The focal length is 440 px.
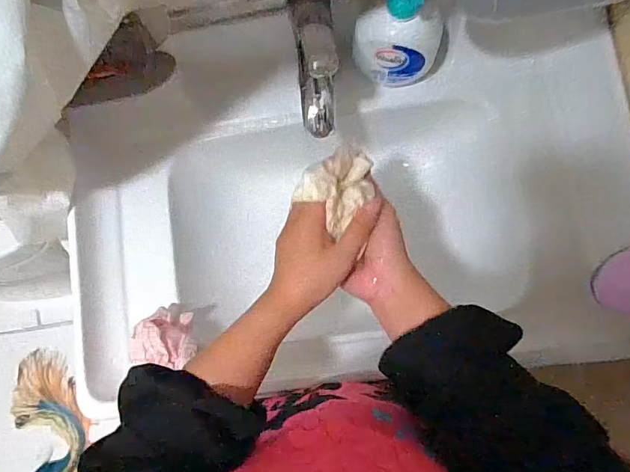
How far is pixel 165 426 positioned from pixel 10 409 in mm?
794

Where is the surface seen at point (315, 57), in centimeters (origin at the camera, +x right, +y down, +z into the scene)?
(-0.2, -18.5, 48.7)

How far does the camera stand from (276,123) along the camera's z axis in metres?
0.69

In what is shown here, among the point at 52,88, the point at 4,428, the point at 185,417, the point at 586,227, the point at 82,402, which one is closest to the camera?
the point at 185,417

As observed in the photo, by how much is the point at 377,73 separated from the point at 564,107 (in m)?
0.23

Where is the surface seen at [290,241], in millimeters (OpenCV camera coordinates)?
(-24, 7, 407)

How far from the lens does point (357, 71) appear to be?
24.12 inches

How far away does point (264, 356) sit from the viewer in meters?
0.37

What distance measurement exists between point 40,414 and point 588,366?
0.97 metres

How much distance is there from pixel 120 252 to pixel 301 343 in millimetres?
279

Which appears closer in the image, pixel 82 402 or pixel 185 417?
pixel 185 417

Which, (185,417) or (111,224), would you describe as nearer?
(185,417)

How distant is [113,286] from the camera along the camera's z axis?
0.58 metres

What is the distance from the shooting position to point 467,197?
651 mm

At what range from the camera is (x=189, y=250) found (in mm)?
627

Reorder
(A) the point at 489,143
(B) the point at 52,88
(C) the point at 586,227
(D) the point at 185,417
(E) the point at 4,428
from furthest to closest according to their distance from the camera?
(E) the point at 4,428, (A) the point at 489,143, (C) the point at 586,227, (B) the point at 52,88, (D) the point at 185,417

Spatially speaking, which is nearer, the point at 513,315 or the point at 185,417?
the point at 185,417

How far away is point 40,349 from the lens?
884 mm

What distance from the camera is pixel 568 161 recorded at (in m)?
0.58

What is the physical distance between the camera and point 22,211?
1.750ft

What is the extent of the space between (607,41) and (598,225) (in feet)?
0.70

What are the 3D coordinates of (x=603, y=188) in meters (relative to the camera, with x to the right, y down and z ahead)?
(0.345, -0.054, 0.559)

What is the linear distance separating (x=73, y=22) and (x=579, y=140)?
0.56 metres
